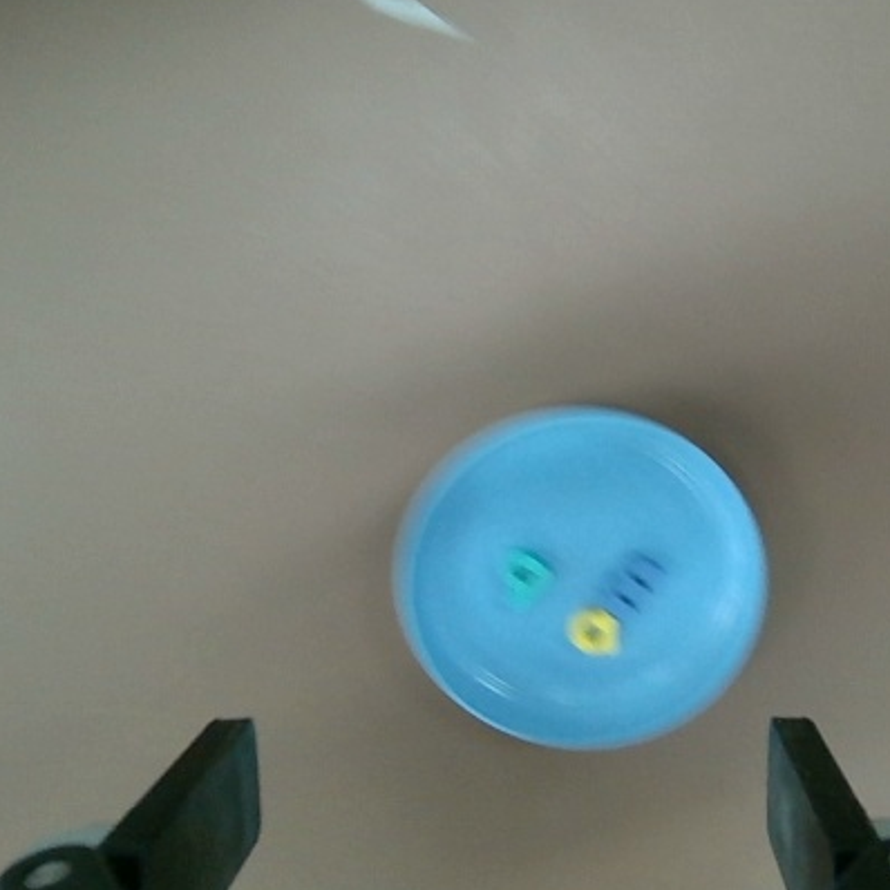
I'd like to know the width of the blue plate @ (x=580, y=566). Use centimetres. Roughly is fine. The blue plate @ (x=580, y=566): about 20 cm.
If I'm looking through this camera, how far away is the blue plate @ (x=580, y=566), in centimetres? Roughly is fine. Approximately 49 cm.
